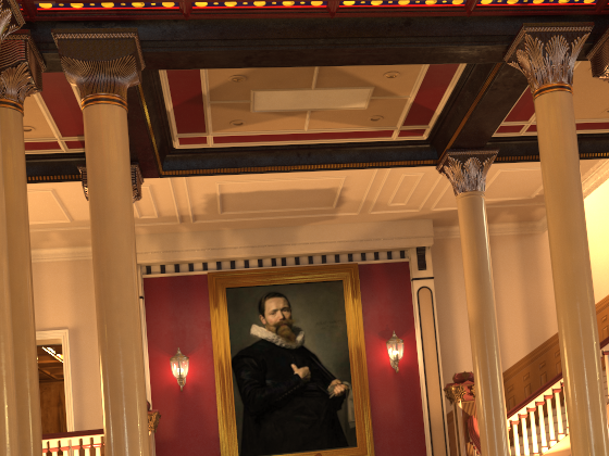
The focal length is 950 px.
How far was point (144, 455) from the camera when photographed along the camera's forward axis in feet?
25.1

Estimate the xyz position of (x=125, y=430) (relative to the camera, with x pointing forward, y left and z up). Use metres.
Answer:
(7.62, 1.41, -1.62)

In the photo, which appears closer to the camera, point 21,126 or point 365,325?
point 21,126

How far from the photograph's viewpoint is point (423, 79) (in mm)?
10465

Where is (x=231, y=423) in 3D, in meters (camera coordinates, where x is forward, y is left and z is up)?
(15.58, 1.19, -3.23)

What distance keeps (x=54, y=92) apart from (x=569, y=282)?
552 cm

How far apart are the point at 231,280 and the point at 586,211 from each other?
661 centimetres

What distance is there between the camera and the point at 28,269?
8030mm

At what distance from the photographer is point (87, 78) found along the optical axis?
27.5 ft

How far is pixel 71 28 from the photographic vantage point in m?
8.31

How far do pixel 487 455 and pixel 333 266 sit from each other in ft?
19.9

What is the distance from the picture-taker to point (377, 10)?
885 centimetres

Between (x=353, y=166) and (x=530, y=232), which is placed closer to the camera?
(x=353, y=166)

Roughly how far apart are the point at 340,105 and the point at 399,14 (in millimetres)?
2230

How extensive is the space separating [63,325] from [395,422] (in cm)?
574

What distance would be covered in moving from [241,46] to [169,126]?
2.63 metres

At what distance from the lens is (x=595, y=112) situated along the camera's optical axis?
461 inches

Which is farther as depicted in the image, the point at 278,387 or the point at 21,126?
the point at 278,387

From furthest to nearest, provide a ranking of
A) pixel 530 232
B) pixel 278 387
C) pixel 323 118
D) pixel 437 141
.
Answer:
pixel 530 232 → pixel 278 387 → pixel 437 141 → pixel 323 118

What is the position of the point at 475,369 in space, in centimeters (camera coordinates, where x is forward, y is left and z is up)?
(1126, -208, -170)

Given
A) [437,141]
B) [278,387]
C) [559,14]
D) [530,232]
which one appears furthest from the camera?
[530,232]

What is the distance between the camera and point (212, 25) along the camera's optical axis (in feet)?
28.9

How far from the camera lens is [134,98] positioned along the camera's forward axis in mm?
9698
